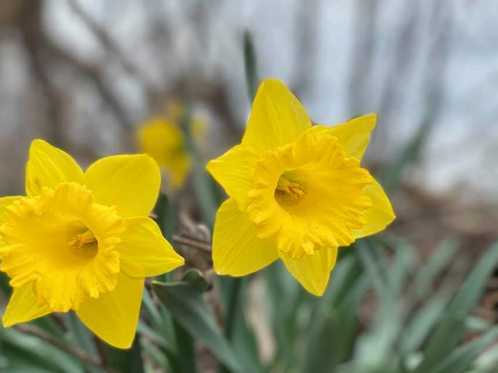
The daffodil petal located at (239, 243) — how wide is it in reality?
[a] 20 mm
[b] 30 mm
[c] 13 mm
[b]
camera to the daffodil petal located at (239, 243) distance pls
[a] 333 mm
[b] 1303 mm
[c] 168 mm
[d] 658 mm
[a]
